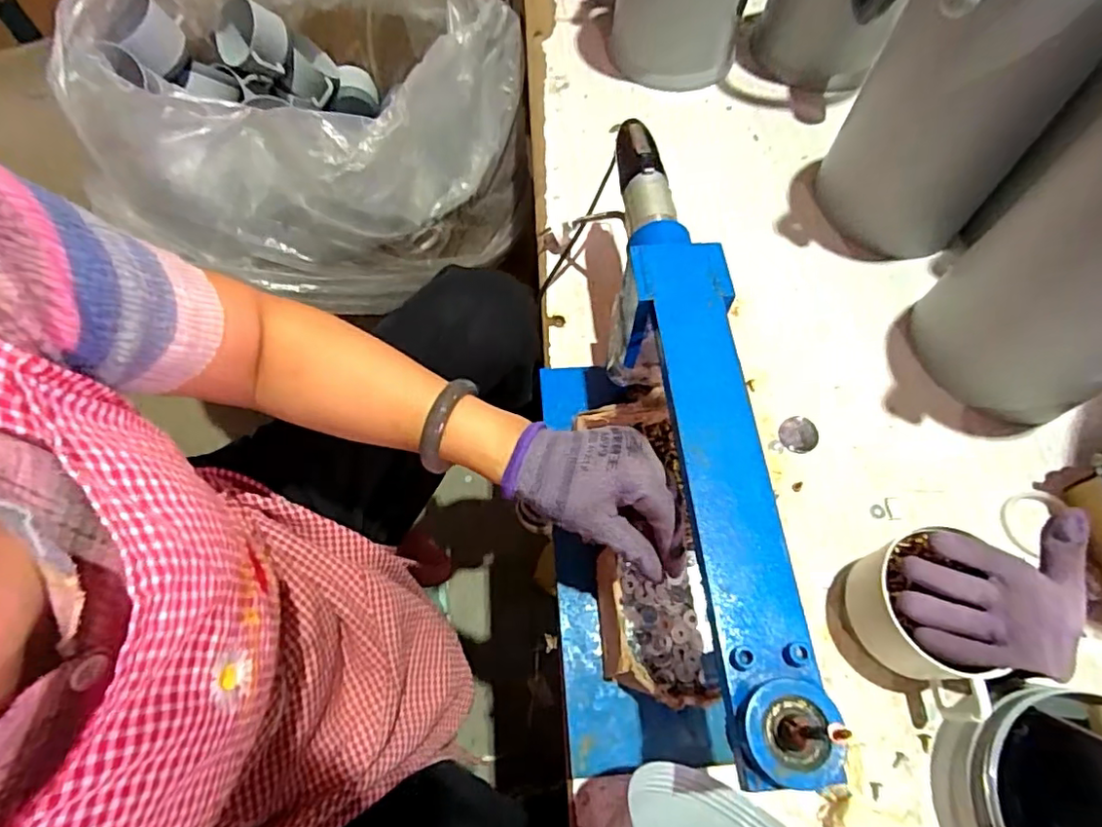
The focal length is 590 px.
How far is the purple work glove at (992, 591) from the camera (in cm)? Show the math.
Edge pixels: (895, 596), (1088, 596)
Real span ≈ 13.9 cm
Apparent span = 1088 - 895 = 193 px
Depth = focal length * real span / apparent span = 590 * 13.9 / 193 = 42.5 cm
